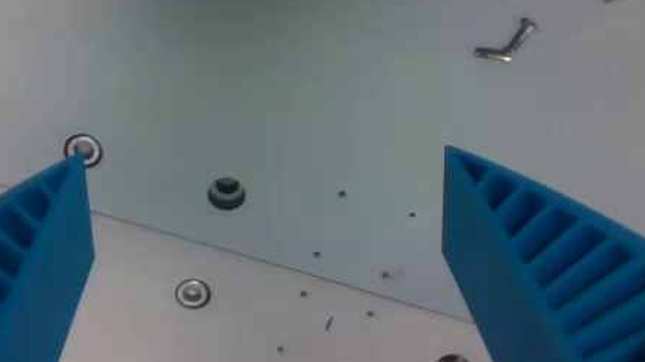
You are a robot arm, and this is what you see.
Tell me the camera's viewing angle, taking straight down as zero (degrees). ~28°
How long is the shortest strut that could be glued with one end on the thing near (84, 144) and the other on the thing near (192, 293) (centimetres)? ~8 centimeters
